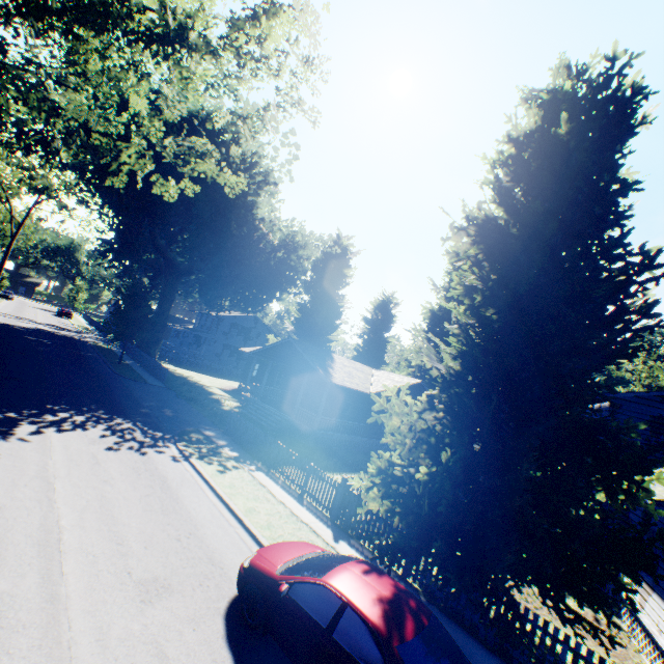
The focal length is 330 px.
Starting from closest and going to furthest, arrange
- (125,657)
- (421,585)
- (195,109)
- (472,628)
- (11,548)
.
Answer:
(125,657), (11,548), (472,628), (421,585), (195,109)

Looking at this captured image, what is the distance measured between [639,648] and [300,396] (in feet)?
61.7

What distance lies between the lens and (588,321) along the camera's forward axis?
29.1 feet

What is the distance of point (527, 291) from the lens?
7.71 metres

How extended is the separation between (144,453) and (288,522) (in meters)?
6.29

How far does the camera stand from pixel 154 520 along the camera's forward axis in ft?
28.5

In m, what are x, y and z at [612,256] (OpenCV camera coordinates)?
(6.56, -1.76, 7.76)

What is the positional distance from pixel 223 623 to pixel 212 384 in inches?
1252

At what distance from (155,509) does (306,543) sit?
14.7 feet

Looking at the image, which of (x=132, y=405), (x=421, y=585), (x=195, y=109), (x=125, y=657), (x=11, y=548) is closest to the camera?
(x=125, y=657)

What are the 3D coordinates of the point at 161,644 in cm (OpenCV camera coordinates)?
(-279, 511, 542)

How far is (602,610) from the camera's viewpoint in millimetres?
7113

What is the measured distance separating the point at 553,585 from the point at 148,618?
803cm

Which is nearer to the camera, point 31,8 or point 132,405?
point 31,8

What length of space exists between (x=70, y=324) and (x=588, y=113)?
6591 cm

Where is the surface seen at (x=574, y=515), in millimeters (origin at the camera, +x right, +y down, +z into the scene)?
(4600, 3477, 6305)

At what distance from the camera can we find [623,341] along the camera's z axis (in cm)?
730

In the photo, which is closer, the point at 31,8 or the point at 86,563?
the point at 31,8

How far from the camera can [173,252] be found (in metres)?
40.8

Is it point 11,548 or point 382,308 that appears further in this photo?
point 382,308

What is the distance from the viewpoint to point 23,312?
48.2m

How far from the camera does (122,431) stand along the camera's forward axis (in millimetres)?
14227

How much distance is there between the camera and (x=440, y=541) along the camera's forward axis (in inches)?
291
